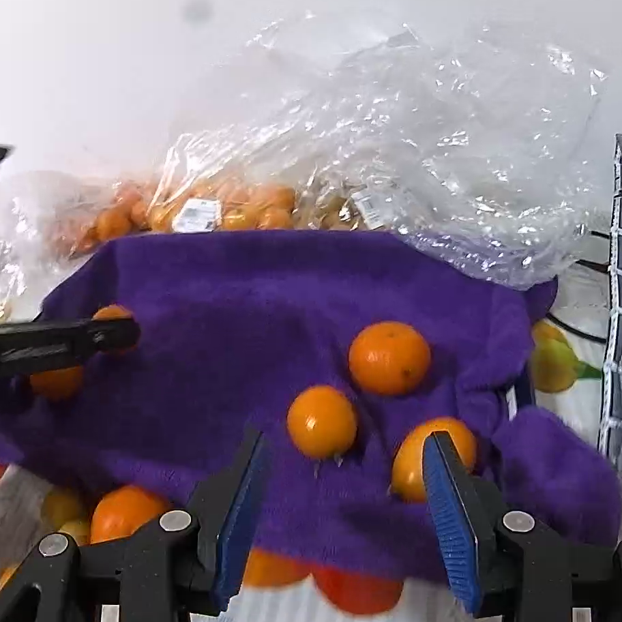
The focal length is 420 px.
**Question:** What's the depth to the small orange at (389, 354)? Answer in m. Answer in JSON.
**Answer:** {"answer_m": 0.207}

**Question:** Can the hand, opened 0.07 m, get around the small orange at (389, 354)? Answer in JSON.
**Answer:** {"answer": true}

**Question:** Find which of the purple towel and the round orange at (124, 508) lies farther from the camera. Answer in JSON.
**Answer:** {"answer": "purple towel"}

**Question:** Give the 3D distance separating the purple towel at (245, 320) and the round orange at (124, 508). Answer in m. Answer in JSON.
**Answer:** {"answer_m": 0.161}

